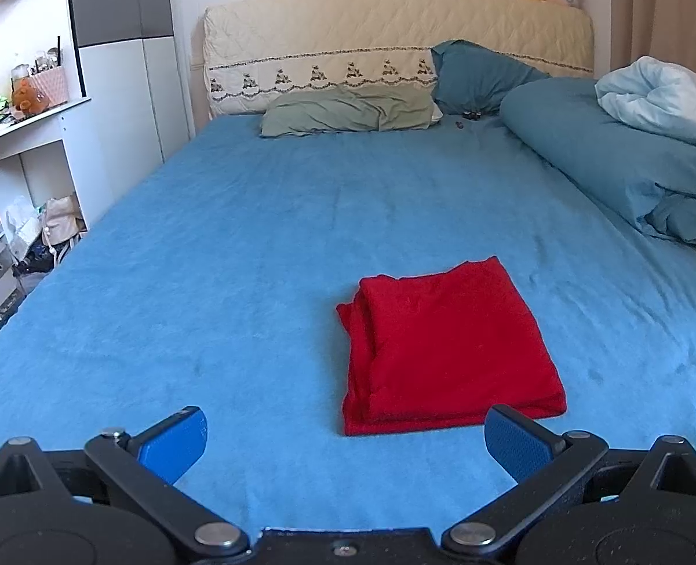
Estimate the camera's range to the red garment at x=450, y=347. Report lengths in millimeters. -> Approximately 451 millimeters.
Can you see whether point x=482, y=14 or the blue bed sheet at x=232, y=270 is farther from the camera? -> Point x=482, y=14 is further away.
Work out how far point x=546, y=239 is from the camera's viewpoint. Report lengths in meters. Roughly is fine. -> Approximately 0.74 meters.
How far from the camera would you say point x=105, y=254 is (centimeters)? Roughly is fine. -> I'd estimate 76 centimeters.
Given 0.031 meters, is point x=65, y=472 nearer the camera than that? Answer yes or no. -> no
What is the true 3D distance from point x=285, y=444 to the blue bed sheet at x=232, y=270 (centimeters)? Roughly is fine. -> Roughly 37 centimeters.
